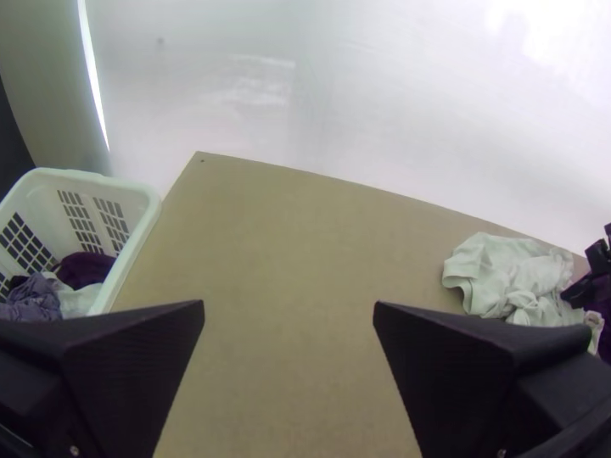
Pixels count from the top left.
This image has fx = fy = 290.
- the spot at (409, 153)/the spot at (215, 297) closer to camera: the spot at (215, 297)
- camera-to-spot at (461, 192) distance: 607 millimetres
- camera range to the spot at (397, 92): 481 millimetres
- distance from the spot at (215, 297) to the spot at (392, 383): 239 millimetres
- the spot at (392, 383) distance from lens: 300 millimetres
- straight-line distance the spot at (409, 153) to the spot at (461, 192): 163 millimetres
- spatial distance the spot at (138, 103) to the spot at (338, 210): 535 millimetres
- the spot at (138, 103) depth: 571 millimetres
